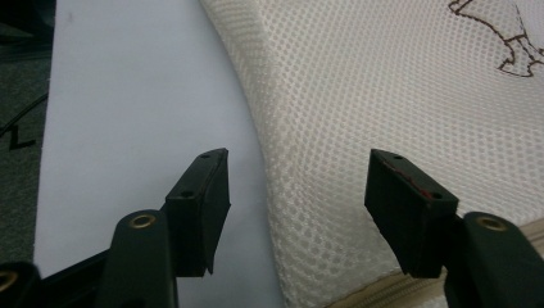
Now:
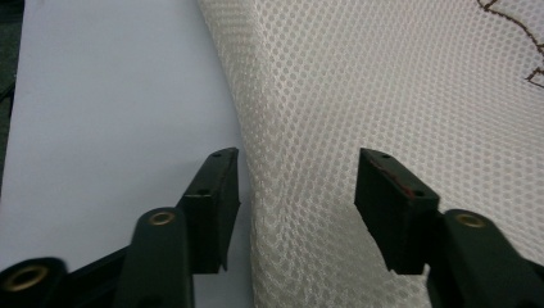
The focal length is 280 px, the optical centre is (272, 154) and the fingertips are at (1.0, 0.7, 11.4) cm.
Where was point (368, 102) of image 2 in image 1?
[369, 98]
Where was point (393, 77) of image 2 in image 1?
[387, 72]
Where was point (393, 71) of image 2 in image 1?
[385, 66]
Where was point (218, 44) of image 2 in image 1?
[227, 47]
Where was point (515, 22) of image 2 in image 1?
[482, 22]
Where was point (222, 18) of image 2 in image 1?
[231, 22]
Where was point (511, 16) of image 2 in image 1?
[478, 17]
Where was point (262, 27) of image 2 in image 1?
[266, 29]
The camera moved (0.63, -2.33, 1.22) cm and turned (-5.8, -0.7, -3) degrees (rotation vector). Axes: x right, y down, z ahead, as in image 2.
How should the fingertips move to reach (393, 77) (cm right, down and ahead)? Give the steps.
In image 1: (387, 72)
Lens distortion: small
With the camera's turn undone = (387, 72) rotated by (5.8, 0.7, 3) degrees = (400, 46)
Disparity in y = 46 − 77 = -31 px
Pixels from centre = 46 − 154 = -108 px
Depth = (focal length × move down − pixels from centre × move ahead) / disparity = (280 × (-2.33) − (-108) × 1.22) / (-31) = (-652.4 − (-131.76)) / (-31) = -520.64 / (-31) = 16.8 cm
Right of the camera = (x − centre x) × depth / focal length = (393 − 272) × 16.8 / 280 = 7.3 cm
Down from the camera = (y − centre y) × depth / focal length = (77 − 154) × 16.8 / 280 = -4.6 cm
From the fingertips = (right, down, depth) − fingertips = (7.3, -4.6, 16.8) − (1.0, 0.7, 11.4) = (6.3, -5.3, 5.4) cm
Between the fingers? no
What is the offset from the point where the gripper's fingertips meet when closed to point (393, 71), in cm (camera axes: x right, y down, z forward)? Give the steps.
In image 1: (385, 66)
Lens distortion: small
With the camera's turn undone = (385, 66) rotated by (5.8, 0.7, 3) degrees = (399, 40)
Disparity in y = 40 − 71 = -31 px
Pixels from centre = 40 − 154 = -114 px
Depth = (focal length × move down − pixels from centre × move ahead) / disparity = (280 × (-2.33) − (-114) × 1.22) / (-31) = (-652.4 − (-139.08)) / (-31) = -513.32 / (-31) = 16.6 cm
Right of the camera = (x − centre x) × depth / focal length = (393 − 272) × 16.6 / 280 = 7.2 cm
Down from the camera = (y − centre y) × depth / focal length = (71 − 154) × 16.6 / 280 = -4.9 cm
From the fingertips = (right, down, depth) − fingertips = (7.2, -4.9, 16.6) − (1.0, 0.7, 11.4) = (6.2, -5.6, 5.2) cm
Between the fingers? no
